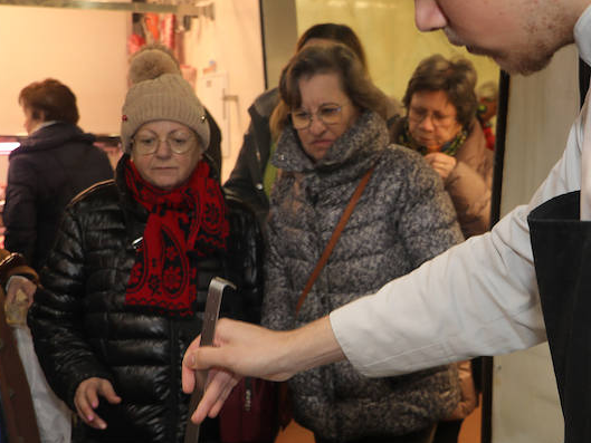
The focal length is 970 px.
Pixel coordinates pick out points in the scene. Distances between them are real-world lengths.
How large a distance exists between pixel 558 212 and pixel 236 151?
3759mm

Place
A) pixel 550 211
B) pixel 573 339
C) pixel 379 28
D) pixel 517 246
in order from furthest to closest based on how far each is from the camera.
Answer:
1. pixel 379 28
2. pixel 517 246
3. pixel 550 211
4. pixel 573 339

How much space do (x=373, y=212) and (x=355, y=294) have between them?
0.74 feet

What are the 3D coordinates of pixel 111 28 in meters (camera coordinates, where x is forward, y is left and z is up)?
(4.04, 0.72, 0.77)

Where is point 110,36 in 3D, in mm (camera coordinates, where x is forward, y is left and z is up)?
(4042, 726, 734)

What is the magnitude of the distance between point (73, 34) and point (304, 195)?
1.63m

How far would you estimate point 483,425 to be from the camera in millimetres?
2375

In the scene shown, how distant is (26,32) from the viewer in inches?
146

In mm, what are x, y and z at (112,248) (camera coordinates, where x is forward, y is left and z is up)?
(2541, 458, -71)

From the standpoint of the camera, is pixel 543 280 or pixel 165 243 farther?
pixel 165 243

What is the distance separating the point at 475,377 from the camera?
13.0ft

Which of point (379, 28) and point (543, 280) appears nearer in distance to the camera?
point (543, 280)

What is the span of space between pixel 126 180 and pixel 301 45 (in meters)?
0.73

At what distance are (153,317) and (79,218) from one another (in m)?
0.33

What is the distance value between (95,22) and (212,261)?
1.75 meters

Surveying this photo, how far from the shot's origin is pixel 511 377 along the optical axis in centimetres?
227

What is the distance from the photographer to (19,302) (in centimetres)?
276

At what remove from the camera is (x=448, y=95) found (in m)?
3.89

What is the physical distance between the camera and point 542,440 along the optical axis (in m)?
2.17

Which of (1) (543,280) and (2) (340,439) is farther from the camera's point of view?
(2) (340,439)

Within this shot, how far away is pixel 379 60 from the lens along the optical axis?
17.3 ft

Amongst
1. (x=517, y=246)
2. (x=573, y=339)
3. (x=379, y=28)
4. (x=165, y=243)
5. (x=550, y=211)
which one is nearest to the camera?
(x=573, y=339)

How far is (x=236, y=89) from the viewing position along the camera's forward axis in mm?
4583
